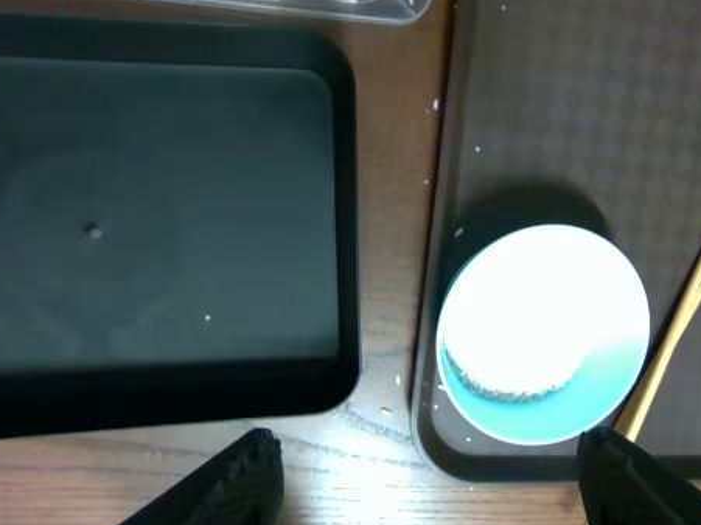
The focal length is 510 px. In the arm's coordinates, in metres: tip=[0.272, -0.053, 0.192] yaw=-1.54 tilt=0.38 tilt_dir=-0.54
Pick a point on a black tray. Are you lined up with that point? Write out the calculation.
Black tray: at (140, 143)
Spot straight below the gripper: (353, 292)
Offset right in the image ≈ -0.107 m
Offset up in the image ≈ 0.076 m
Image right, in the arm's axes = (cos(yaw), sin(yaw)) = (cos(-1.54), sin(-1.54)) = (0.031, -1.000)
Image up, in the arm's axes = (-sin(yaw), cos(yaw)) = (1.000, 0.031)
Move = offset right × image right + offset up × image up = -0.107 × (0.031, -1.000) + 0.076 × (1.000, 0.031) = (0.073, 0.109) m
New position = tip + move = (0.272, -0.053) + (0.073, 0.109) = (0.345, 0.056) m
Length of the move = √(0.073² + 0.109²) = 0.131 m
Lined up (within 0.02 m)? 0.131 ≥ 0.02, so no
